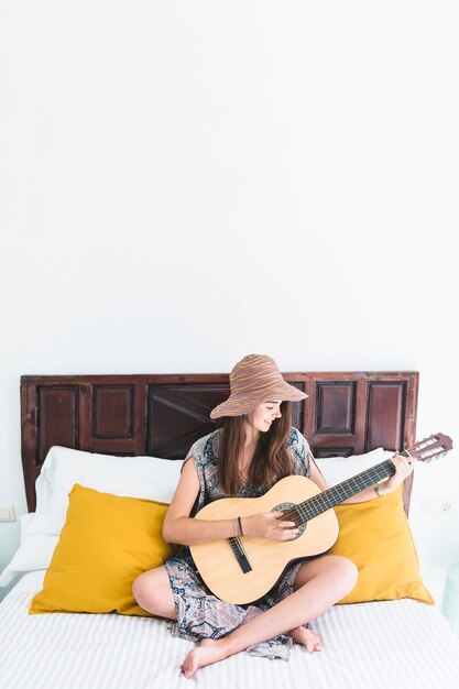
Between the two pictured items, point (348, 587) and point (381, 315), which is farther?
point (381, 315)

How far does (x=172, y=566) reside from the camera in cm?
166

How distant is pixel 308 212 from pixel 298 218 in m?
0.04

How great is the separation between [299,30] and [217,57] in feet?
0.97

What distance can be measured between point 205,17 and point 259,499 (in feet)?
5.13

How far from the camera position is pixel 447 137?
2152 millimetres

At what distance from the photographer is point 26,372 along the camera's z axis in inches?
83.1

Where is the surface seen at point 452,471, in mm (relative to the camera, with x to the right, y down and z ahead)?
(833, 474, 2264)

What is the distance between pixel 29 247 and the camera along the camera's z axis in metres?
2.07

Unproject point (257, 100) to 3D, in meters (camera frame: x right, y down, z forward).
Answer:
(0.09, -0.83, 2.07)

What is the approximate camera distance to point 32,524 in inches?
77.6

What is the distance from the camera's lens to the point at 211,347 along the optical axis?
2141mm

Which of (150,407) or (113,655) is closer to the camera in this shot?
(113,655)

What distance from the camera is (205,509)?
5.51ft

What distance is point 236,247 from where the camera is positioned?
212cm

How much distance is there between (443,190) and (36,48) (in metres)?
1.47

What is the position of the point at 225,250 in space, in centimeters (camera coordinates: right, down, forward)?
(-2, -33, 212)

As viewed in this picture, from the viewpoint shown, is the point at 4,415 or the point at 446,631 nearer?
the point at 446,631

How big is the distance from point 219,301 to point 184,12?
96 cm

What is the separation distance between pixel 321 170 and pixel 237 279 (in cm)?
48

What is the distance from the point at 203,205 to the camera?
6.88 ft
